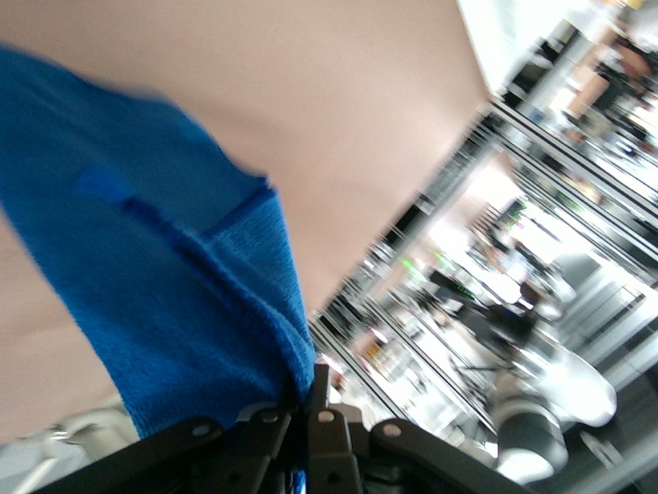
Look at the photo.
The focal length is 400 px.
| towel pixel | (x=155, y=289) |
